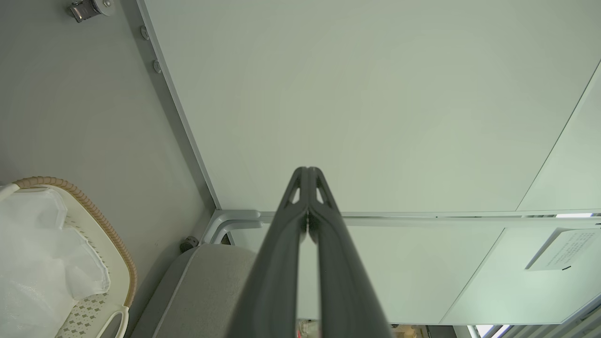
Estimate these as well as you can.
what's the real distance the point at [428, 204] to the point at [541, 56]
Measure in centimetres. Tell me briefly. Answer: About 52.1 centimetres apart.
Say the depth of the point at [428, 204]. Measure in centimetres. Tell me briefly. Answer: Looks like 82.4 centimetres.
What's the depth to the point at [541, 56]? Measure in centimetres. Tell me briefly. Answer: Looks like 50.7 centimetres.
